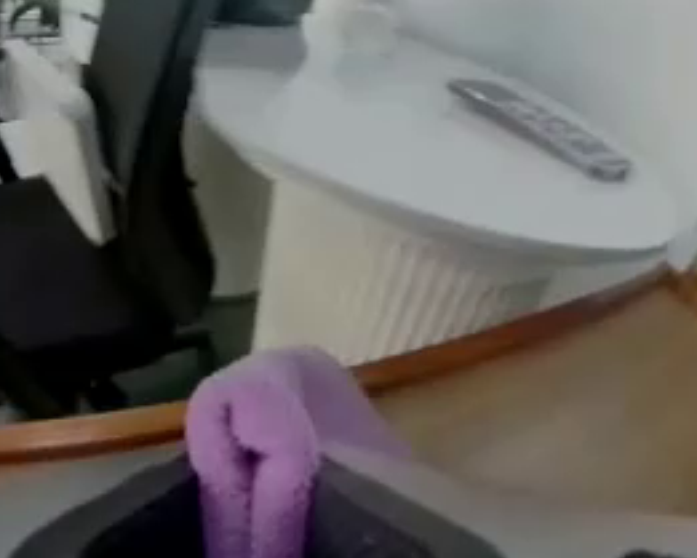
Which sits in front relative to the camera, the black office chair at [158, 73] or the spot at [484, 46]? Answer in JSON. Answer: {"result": "black office chair at [158, 73]"}
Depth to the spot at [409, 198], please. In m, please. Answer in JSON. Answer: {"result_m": 0.171}
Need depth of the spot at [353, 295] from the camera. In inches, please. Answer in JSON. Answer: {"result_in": 12.7}
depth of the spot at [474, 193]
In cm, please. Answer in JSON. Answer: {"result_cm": 19.3}
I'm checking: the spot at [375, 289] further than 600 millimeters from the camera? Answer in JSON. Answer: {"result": false}
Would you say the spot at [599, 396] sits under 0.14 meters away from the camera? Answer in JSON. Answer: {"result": false}
